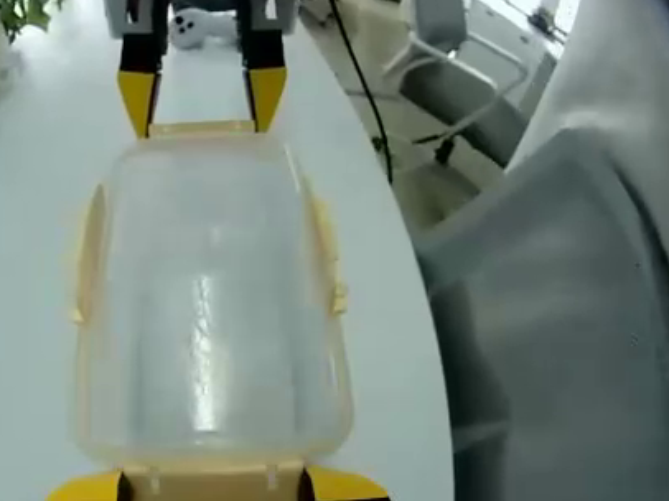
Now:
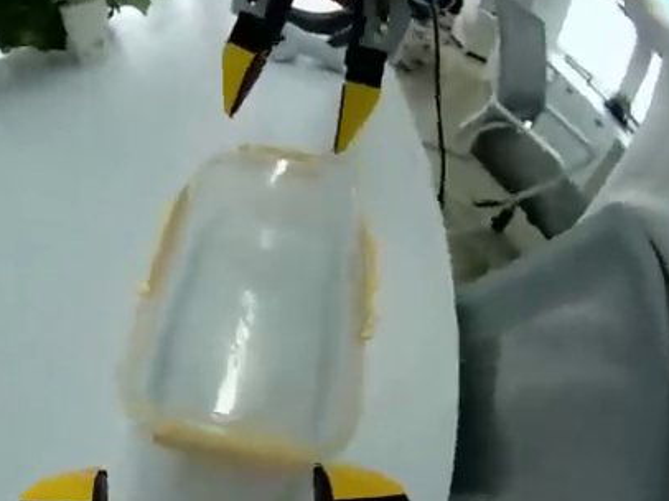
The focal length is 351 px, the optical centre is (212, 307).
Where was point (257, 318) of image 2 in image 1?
[215, 323]
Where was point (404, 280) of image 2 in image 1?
[359, 244]
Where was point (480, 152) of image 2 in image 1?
[409, 91]
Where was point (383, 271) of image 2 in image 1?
[334, 239]
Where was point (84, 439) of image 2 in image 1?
hidden
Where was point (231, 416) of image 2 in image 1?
[212, 427]
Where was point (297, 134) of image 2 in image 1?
[218, 117]
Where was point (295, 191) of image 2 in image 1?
[225, 175]
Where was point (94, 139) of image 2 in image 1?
[15, 172]
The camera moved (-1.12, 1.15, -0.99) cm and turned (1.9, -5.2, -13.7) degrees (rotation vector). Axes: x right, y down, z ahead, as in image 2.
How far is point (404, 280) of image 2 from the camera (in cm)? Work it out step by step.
In image 1: (359, 244)
Lens distortion: too large to triangulate
Depth: about 24.8 cm
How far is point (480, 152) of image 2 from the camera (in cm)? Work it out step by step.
In image 1: (409, 91)
Lens distortion: too large to triangulate
Depth: about 77.8 cm
